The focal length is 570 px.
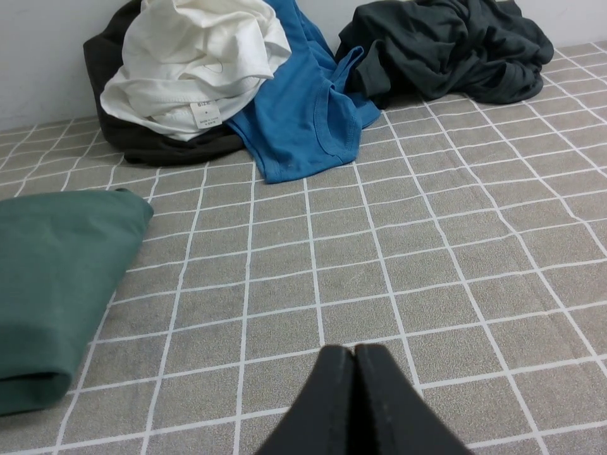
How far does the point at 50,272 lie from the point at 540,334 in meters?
0.30

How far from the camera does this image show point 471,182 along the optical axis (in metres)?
0.48

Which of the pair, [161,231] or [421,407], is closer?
[421,407]

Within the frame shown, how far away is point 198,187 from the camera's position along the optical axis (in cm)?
54.7

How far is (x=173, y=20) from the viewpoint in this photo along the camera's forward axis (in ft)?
1.88

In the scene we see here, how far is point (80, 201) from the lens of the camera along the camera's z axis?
1.430ft

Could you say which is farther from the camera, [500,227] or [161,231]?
[161,231]

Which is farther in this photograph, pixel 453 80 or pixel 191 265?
pixel 453 80

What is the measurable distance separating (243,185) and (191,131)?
0.10 meters

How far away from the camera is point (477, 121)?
57.9 centimetres

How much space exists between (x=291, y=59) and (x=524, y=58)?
0.835 feet

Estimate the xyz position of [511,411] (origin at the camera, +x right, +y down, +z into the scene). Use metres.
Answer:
(0.104, 0.092, 0.283)

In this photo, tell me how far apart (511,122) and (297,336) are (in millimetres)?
345

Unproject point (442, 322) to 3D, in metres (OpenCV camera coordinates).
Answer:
(0.084, 0.058, 0.342)

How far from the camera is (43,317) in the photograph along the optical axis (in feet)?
1.07

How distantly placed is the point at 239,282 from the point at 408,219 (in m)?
0.14

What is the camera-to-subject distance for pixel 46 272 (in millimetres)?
363

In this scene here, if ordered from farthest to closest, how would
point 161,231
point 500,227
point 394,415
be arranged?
point 161,231
point 500,227
point 394,415

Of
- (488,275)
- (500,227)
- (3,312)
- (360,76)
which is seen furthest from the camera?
(360,76)

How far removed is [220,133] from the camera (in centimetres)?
59.9

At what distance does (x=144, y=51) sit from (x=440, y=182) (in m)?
0.34

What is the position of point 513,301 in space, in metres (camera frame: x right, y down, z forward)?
(0.129, 0.046, 0.347)

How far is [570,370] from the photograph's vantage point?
0.979 ft
